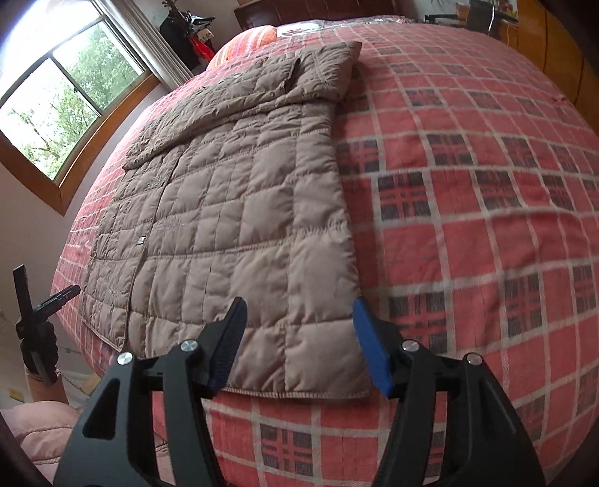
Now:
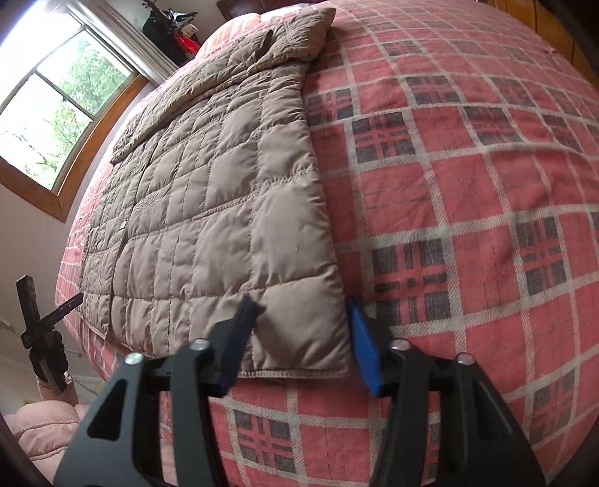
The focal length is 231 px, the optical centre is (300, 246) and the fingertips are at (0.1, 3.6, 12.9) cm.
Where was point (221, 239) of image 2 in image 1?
[259, 278]
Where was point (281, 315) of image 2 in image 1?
[317, 349]
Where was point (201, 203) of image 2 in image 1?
[235, 238]
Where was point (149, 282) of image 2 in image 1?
[176, 305]
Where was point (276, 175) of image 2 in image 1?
[312, 225]
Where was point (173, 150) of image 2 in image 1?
[199, 173]
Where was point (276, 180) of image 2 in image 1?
[312, 230]
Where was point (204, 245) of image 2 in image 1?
[242, 281]
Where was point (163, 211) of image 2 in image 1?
[191, 237]
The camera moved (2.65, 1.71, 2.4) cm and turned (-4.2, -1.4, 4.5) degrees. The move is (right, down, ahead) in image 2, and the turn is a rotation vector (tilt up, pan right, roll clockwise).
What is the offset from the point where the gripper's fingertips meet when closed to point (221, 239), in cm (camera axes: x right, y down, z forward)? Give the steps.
In image 1: (259, 278)
Lens distortion: small
With the camera's turn undone = (259, 278) rotated by (4.2, 1.4, -4.5) degrees = (267, 264)
Parallax in x = 267 - 221 = 46 px
Pixels from centre = 267 - 300 = -33 px
Depth = (focal length · move right - pixels from centre · move ahead) / parallax = (231 · 2.65 - (-33) · 2.4) / 46 = (612.15 - (-79.2)) / 46 = 691.35 / 46 = 15.0 cm
Right of the camera ≈ -5.4 cm
Down from the camera ≈ -0.5 cm
From the fingertips = (right, down, depth) - fingertips = (-5.4, -0.5, 15.0) - (0.1, 3.6, 12.9) = (-5.5, -4.1, 2.1) cm
If I closed now, would that point be between the fingertips? no
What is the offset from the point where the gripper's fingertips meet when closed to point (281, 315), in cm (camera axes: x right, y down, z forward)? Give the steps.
In image 1: (317, 349)
Lens distortion: small
With the camera's turn undone = (317, 349) rotated by (4.2, 1.4, -4.5) degrees = (329, 328)
Parallax in x = 329 - 281 = 48 px
Pixels from centre = 329 - 300 = 29 px
Depth = (focal length · move right - pixels from centre · move ahead) / parallax = (231 · 2.65 - 29 · 2.4) / 48 = (612.15 - 69.6) / 48 = 542.55 / 48 = 11.3 cm
Right of the camera = (x - centre x) · depth / focal length = (281 - 300) · 11.3 / 231 = -0.9 cm
Down from the camera = (y - centre y) · depth / focal length = (315 - 246) · 11.3 / 231 = 3.4 cm
From the fingertips = (right, down, depth) - fingertips = (-0.9, 3.4, 11.3) - (0.1, 3.6, 12.9) = (-1.0, -0.2, -1.6) cm
If I closed now, would that point be between the fingertips? yes
